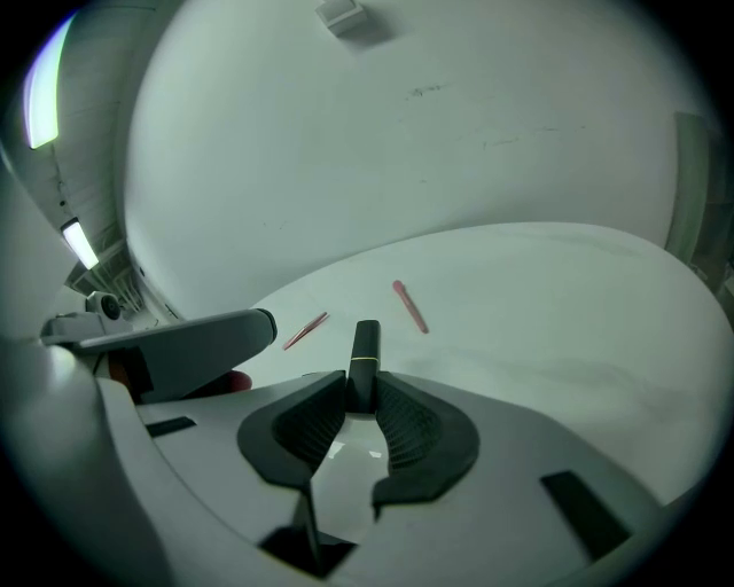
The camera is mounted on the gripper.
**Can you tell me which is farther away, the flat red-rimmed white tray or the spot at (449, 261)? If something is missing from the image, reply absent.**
absent

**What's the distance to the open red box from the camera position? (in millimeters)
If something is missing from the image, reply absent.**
absent

**Depth estimate for the spot at (354, 177), please. (in millimeters)**
Roughly 394 millimetres.

**Give me the depth of the spot at (513, 370). (in millimeters)**
Roughly 126 millimetres.

**is there a black lipstick tube here
Write 1 for yes and 0 for no.**
1

